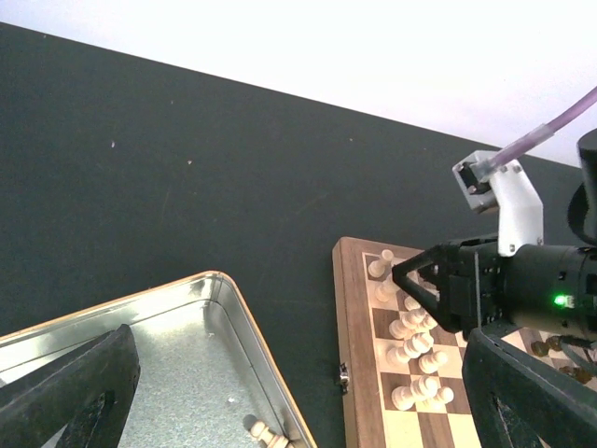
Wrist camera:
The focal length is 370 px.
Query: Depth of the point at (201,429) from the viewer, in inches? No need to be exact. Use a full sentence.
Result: The distance between the lens and the point at (201,429) is 11 inches.
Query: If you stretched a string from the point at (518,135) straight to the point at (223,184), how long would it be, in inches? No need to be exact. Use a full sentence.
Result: Taking depth into account, the point at (518,135) and the point at (223,184) are 24 inches apart.
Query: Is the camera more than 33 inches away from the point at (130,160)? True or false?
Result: false
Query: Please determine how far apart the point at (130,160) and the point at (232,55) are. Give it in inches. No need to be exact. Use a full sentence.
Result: The straight-line distance between the point at (130,160) and the point at (232,55) is 10 inches.
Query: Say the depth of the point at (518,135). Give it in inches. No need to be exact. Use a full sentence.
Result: The estimated depth of the point at (518,135) from the camera is 28 inches.
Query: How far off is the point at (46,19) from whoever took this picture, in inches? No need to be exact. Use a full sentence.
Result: The range from the camera to the point at (46,19) is 20 inches.
